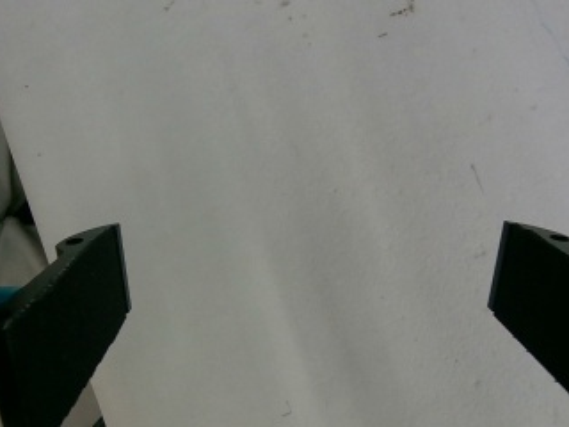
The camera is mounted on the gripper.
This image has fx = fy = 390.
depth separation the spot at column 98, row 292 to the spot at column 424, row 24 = 12.3 cm.
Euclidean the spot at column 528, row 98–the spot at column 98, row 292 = 21.8 cm.
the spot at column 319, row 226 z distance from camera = 20.8 cm.
